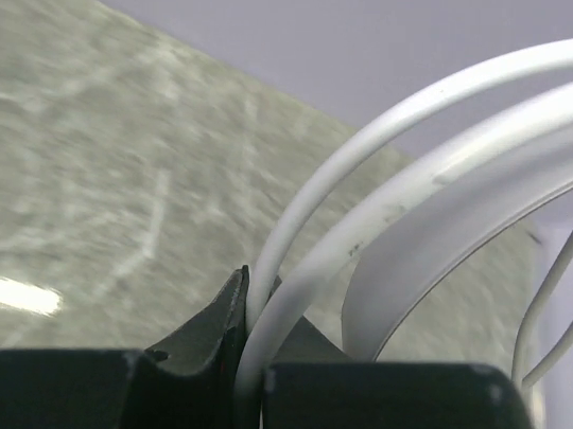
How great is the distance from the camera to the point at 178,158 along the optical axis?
0.474m

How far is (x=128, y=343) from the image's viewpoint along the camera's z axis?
398 mm

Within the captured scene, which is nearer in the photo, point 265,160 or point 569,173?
point 569,173

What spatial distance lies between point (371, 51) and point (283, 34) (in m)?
0.103

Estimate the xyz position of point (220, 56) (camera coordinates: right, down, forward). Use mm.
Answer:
(-85, -201, 534)

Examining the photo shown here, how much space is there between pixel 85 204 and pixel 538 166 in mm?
415

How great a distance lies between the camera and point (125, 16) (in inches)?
19.26

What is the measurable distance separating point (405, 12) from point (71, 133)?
36.3cm

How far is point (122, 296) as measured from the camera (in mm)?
407

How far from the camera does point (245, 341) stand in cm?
9.2

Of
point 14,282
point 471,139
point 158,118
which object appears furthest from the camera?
point 158,118

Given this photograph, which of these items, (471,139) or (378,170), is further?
(378,170)

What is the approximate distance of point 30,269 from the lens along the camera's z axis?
0.375 metres

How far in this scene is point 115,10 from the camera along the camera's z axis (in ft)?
1.592

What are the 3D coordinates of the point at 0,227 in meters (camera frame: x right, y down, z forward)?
(-0.263, 0.012, 0.372)

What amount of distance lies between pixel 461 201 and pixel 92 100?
1.465 ft

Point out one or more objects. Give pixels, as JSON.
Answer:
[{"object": "curved white headband", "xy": [436, 202]}]

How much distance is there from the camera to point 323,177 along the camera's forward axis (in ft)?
0.344
